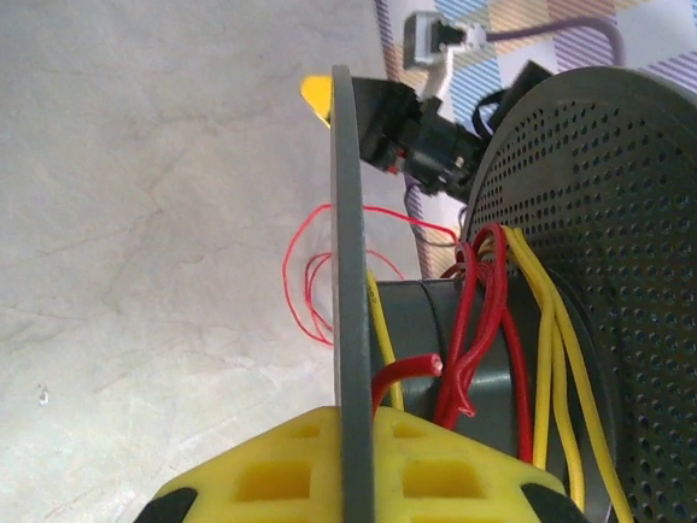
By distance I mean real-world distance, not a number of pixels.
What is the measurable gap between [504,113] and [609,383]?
287mm

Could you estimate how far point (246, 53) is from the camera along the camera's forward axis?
50.3 centimetres

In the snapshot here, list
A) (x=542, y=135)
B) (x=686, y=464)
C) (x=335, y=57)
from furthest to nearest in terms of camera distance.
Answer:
(x=335, y=57), (x=542, y=135), (x=686, y=464)

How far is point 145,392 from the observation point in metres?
0.36

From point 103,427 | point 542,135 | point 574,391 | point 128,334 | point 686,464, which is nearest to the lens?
point 686,464

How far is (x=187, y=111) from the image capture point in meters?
0.43

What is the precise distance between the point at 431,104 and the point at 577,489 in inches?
11.65

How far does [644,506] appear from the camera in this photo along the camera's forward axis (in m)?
0.11

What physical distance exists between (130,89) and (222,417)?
0.936ft

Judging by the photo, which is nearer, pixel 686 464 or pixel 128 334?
pixel 686 464

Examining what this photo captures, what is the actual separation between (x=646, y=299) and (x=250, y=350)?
0.39m

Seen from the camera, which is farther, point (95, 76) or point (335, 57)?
point (335, 57)

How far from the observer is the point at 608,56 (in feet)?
2.28

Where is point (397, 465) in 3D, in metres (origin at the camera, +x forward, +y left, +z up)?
(0.069, -0.007, -0.030)

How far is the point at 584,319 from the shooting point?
5.07 inches

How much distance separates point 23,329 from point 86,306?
0.135 ft

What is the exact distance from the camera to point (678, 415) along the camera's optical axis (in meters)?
0.10

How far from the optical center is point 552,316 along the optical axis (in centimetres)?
12.9

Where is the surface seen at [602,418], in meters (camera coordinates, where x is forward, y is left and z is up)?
(0.118, -0.064, -0.040)

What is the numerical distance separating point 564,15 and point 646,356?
0.78 meters

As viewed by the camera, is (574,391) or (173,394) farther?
(173,394)

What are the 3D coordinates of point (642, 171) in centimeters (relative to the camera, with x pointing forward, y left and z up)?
(10.6, -6.7, 2.0)

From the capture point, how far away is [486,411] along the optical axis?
0.13 meters
